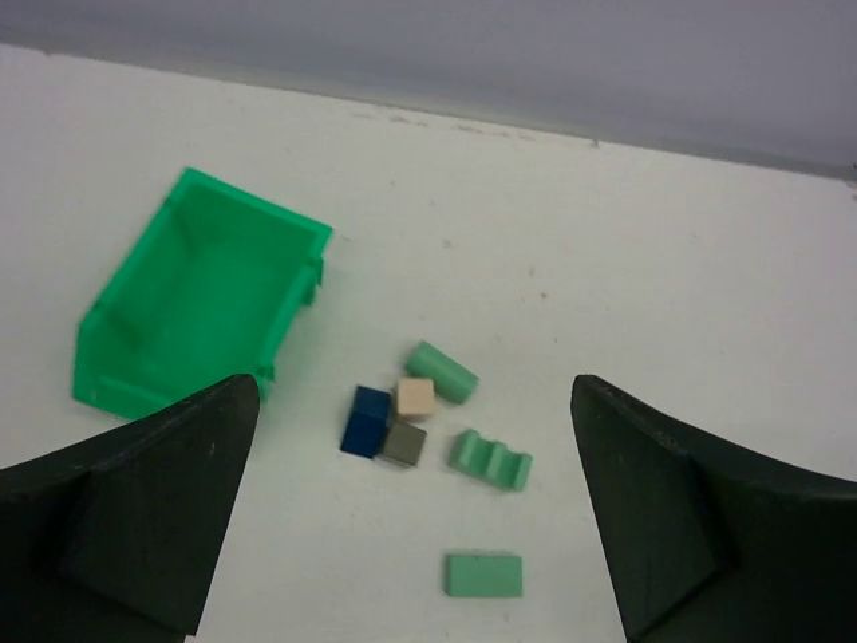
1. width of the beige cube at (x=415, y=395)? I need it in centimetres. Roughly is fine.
Approx. 3 cm.
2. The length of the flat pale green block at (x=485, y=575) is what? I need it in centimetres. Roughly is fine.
Approx. 6 cm.
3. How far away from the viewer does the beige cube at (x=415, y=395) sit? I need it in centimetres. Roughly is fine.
Approx. 41 cm.
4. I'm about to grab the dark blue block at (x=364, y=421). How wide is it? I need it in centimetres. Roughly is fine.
Approx. 3 cm.
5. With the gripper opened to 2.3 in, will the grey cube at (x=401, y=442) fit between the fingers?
Yes.
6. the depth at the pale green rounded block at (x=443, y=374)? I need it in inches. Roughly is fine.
Approx. 17 in.
